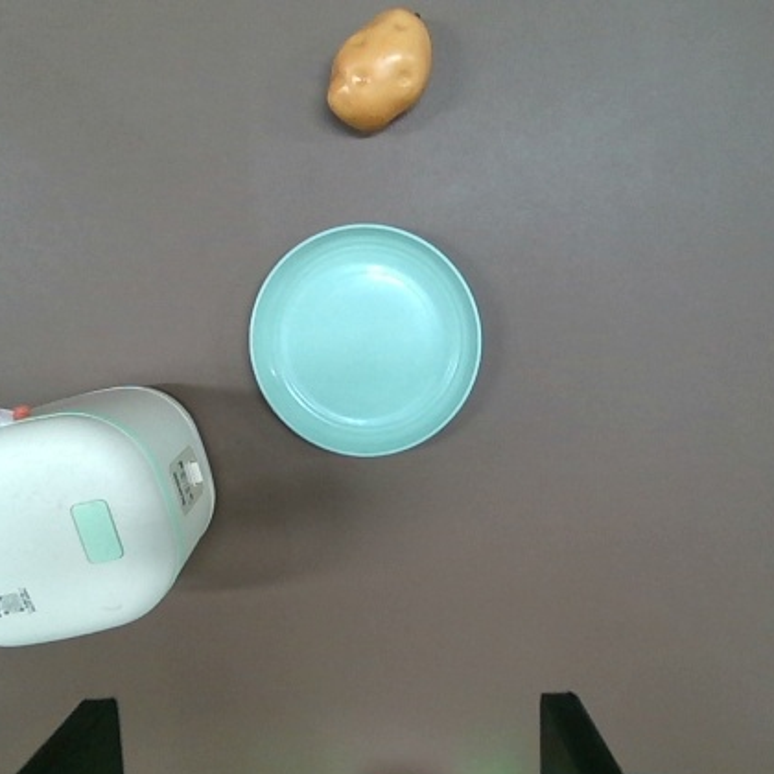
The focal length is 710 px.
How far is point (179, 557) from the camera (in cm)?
53.0
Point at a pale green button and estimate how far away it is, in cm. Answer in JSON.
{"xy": [93, 516], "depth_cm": 48.6}
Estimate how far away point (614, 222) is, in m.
0.597
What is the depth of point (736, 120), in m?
0.573
